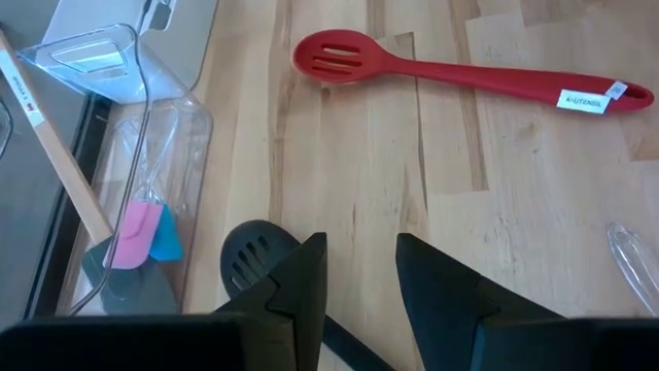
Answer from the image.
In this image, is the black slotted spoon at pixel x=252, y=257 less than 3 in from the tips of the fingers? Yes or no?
No
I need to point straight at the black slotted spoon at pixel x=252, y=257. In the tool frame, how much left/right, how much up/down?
Left by 2.8 in and down by 3.1 in
